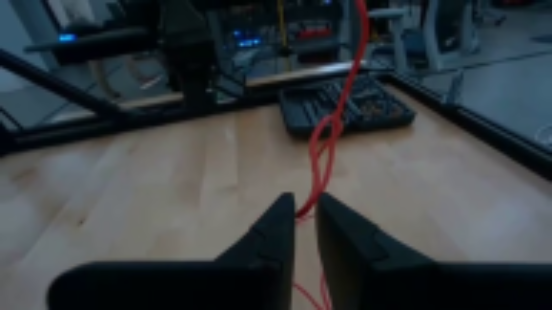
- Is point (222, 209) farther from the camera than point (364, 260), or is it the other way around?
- point (222, 209)
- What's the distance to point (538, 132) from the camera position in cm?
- 166.4 centimetres
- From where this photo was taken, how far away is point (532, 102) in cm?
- 198.6 centimetres
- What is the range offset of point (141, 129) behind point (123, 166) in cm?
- 11.0 centimetres
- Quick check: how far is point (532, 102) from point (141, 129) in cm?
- 257.1 centimetres
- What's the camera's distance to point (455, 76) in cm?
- 42.2 centimetres
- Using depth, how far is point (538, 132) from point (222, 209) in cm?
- 213.5 centimetres
